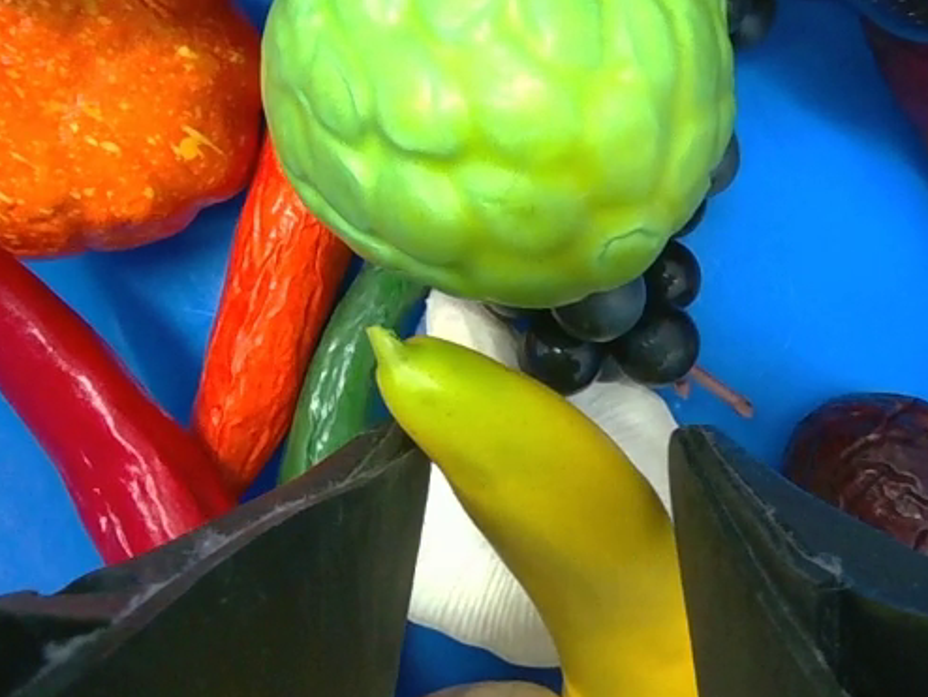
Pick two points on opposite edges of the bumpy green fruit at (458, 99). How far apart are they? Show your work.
Physical size ≈ 6.6 cm
Opposite edges: (263, 99), (735, 99)
Size in the image = 735 - 263 = 472 px
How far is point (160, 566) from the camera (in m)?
0.078
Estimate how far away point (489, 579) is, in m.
0.194
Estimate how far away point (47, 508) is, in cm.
16.1
